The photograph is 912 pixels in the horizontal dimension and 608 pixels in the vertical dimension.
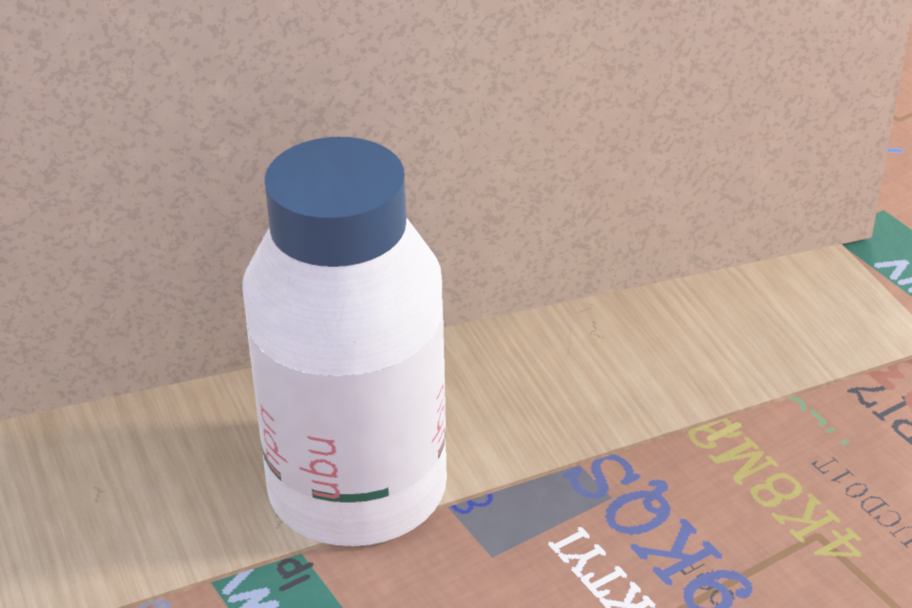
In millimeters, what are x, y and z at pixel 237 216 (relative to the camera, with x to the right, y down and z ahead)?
(-54, -22, 421)

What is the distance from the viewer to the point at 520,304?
467 millimetres

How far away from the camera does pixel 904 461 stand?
424mm

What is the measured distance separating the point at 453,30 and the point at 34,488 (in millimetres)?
153

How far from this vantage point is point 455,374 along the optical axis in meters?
0.45

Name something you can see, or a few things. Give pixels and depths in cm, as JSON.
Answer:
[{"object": "bottle", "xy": [346, 347], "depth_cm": 36.3}]

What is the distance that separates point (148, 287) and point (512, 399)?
9.8cm

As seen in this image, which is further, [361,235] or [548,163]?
[548,163]

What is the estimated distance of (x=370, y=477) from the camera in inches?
15.30

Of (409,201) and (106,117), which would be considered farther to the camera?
(409,201)

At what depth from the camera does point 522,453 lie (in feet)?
1.40

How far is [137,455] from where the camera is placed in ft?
1.40

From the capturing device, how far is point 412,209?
43.6 centimetres

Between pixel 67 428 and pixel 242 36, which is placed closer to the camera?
pixel 242 36

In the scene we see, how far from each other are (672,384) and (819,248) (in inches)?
2.96

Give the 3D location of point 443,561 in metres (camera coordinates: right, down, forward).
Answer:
(-0.003, 0.061, 0.400)

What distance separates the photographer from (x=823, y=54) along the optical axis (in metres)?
0.45
